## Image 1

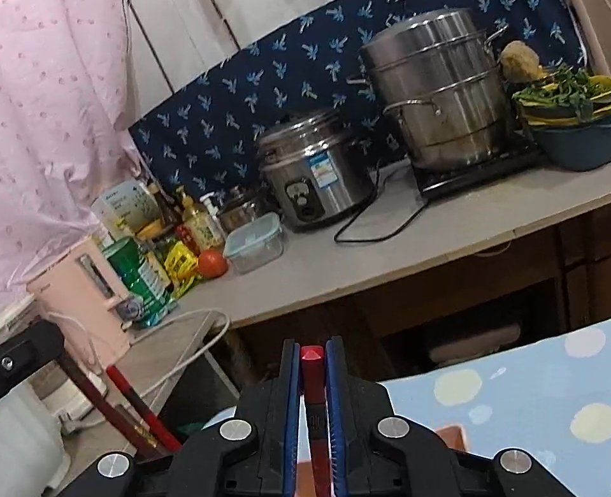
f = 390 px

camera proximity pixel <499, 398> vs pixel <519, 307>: pixel <499, 398>
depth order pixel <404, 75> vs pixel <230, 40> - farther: pixel <230, 40>
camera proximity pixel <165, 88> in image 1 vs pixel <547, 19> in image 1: pixel <547, 19> in image 1
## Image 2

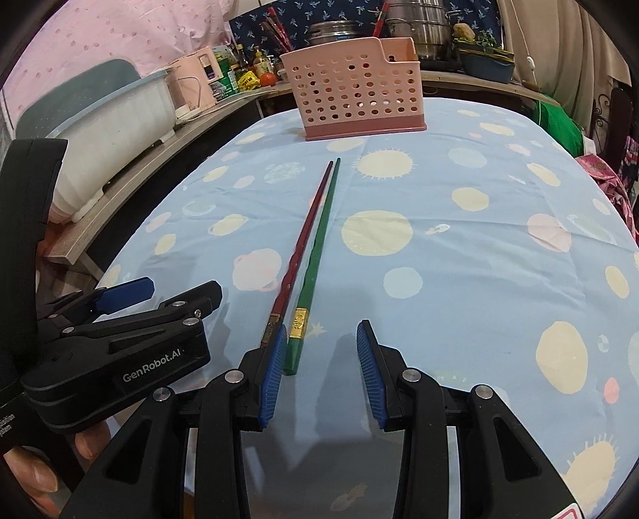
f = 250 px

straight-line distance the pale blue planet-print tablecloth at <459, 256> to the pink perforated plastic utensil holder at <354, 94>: 26 cm
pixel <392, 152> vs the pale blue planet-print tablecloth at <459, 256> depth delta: 11 cm
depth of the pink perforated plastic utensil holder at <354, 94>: 27 cm
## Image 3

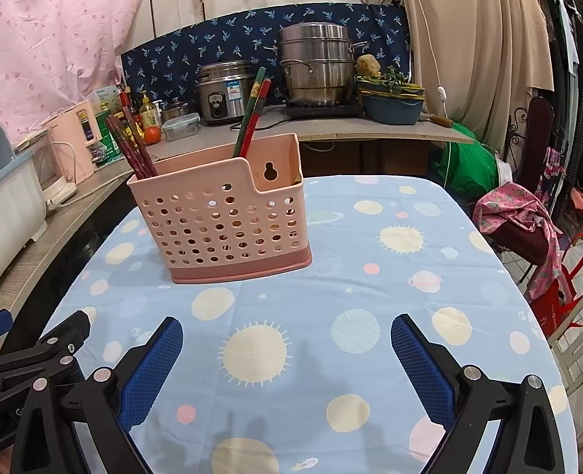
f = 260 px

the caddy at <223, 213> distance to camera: 26 cm
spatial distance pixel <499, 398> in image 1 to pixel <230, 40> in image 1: 125 cm
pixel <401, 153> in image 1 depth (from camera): 119 cm
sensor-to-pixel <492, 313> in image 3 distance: 21 cm
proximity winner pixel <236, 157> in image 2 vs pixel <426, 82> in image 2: pixel <236, 157> in image 2
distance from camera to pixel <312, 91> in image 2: 28 cm
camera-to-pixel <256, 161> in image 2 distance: 33 cm
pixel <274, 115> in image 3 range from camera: 99 cm
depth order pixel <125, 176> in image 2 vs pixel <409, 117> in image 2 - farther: pixel <125, 176> in image 2
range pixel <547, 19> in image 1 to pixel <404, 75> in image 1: 53 cm
